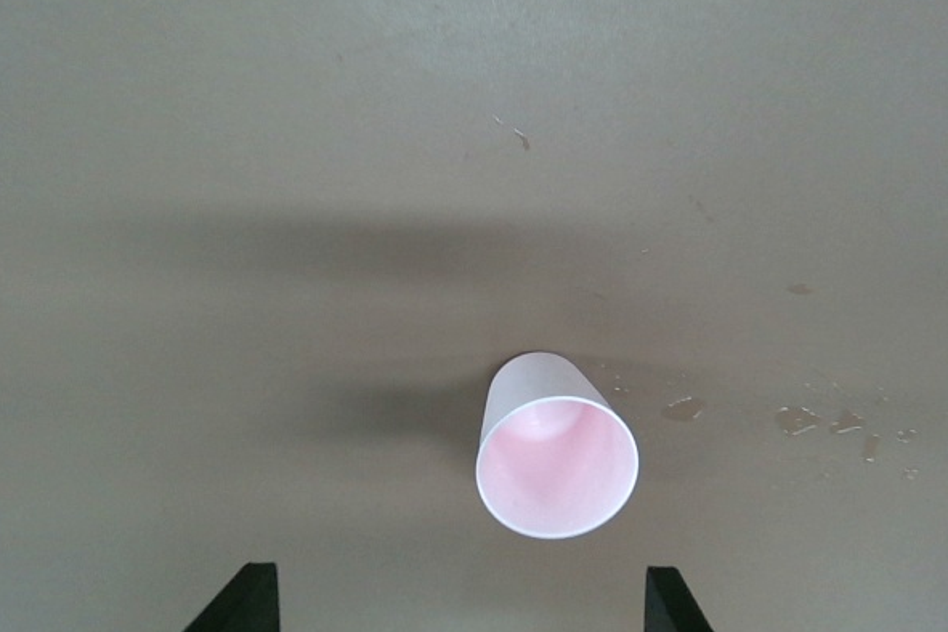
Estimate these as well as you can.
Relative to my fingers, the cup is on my right.
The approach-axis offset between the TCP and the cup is 6.3 inches.
